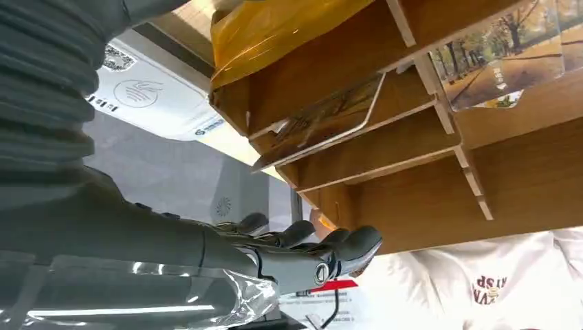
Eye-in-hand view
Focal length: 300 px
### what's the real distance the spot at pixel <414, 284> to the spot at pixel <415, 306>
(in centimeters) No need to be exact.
4 cm

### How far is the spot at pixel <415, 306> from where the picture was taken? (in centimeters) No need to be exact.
63 cm

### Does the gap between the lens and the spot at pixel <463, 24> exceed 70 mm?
yes

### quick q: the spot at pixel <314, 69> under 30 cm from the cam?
yes

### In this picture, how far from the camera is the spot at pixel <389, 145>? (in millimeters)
170 mm

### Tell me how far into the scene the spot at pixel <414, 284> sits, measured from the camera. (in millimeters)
639 mm

